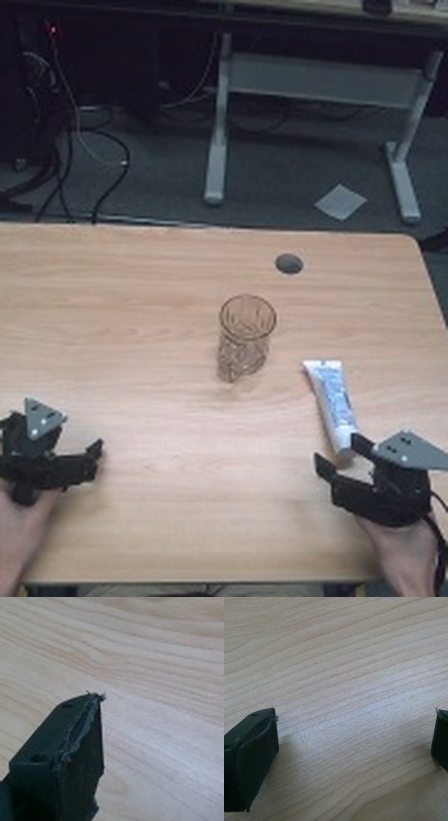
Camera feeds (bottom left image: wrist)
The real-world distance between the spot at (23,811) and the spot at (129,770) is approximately 10.0 centimetres.
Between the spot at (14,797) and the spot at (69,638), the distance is 17.4 centimetres.
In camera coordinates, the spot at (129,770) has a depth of 16.9 centimetres.
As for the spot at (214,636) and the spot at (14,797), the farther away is the spot at (214,636).
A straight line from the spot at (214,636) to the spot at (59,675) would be 8.9 centimetres long.
